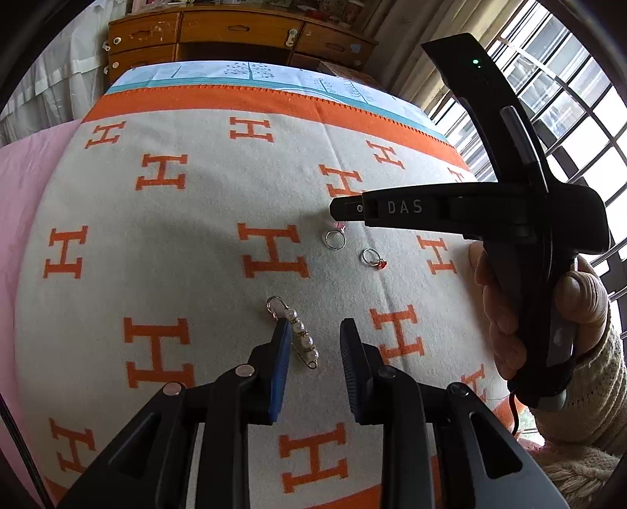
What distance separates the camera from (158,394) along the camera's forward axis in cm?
6.2

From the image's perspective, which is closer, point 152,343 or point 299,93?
point 152,343

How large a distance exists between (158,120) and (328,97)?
0.257m

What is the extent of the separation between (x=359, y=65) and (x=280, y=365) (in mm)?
1215

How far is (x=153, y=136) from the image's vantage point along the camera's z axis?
0.178 meters

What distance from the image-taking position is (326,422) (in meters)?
0.132

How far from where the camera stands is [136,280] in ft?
0.420

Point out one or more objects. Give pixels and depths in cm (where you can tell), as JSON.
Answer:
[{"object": "pink sheet", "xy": [23, 176]}, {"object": "barred window", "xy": [568, 98]}, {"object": "pearl brooch pin", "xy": [299, 336], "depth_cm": 15.0}, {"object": "red stone", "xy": [372, 258], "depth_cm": 19.8}, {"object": "H-patterned blanket", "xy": [156, 255], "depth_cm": 14.0}, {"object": "pink stone", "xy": [335, 239], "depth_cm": 19.4}]

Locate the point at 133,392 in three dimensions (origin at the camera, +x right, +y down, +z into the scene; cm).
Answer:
(-10.7, 7.6, 10.0)

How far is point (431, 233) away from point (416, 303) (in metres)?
0.094

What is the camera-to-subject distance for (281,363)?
8.9 cm

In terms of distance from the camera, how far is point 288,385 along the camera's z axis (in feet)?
0.445

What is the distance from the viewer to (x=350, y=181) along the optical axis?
0.761 feet

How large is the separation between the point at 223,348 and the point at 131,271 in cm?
8.2

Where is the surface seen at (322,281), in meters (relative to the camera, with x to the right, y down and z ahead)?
(0.007, 0.011, 0.173)

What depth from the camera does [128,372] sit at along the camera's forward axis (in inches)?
4.08

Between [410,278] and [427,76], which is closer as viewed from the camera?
[410,278]

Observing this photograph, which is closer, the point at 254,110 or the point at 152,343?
the point at 152,343
